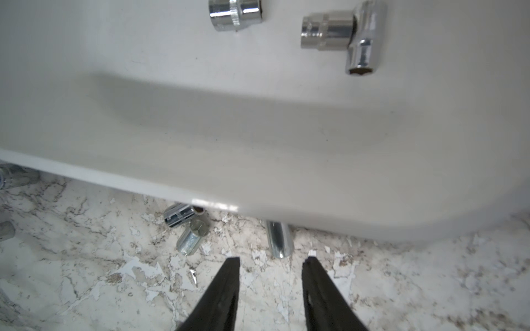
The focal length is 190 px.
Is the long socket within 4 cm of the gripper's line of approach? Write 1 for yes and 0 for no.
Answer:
1
